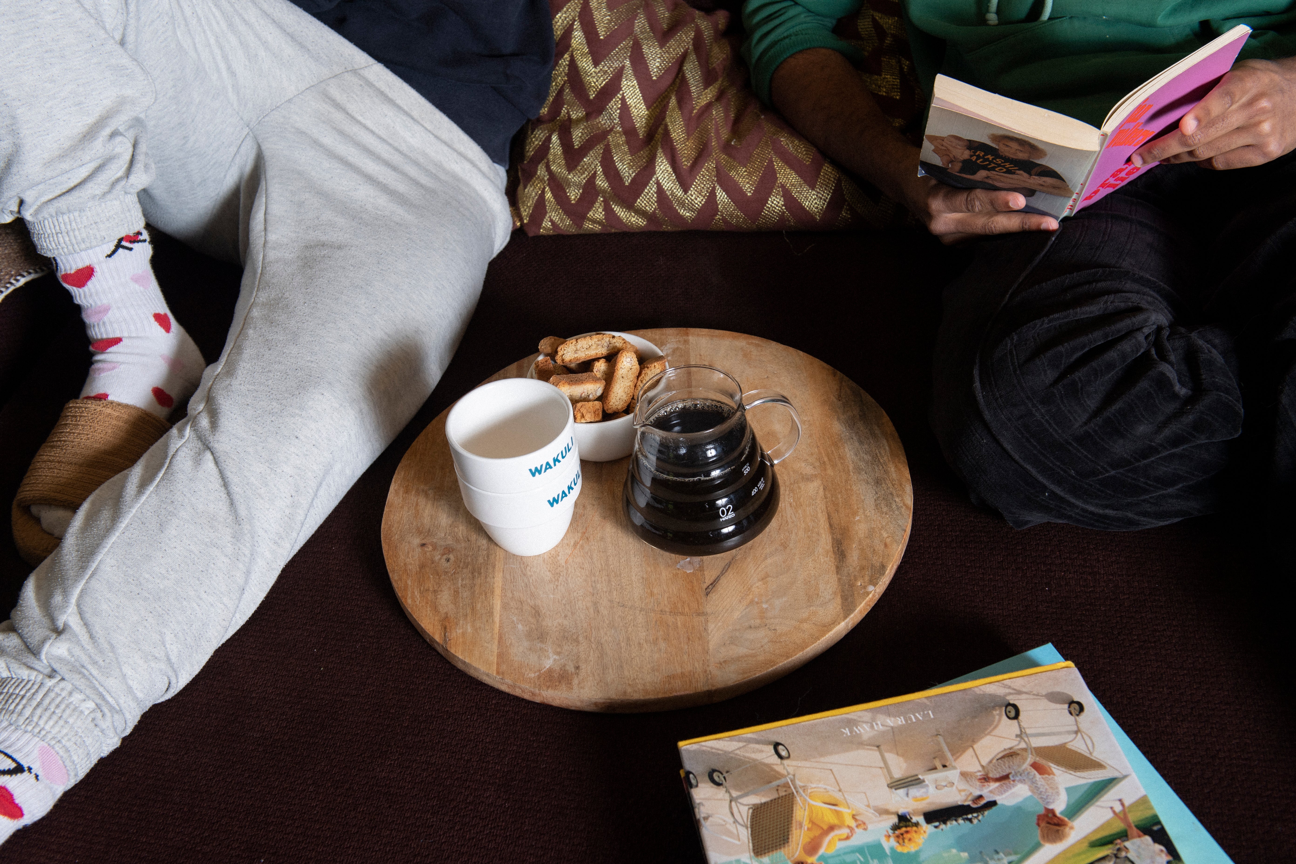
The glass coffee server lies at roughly 69.3 cm from the camera.
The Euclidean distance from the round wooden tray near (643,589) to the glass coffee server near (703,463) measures 10.1 cm.
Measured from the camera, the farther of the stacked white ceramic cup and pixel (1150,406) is pixel (1150,406).
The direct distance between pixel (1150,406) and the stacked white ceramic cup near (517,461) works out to 45.7 cm.
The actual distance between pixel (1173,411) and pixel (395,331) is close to 63.3 cm.
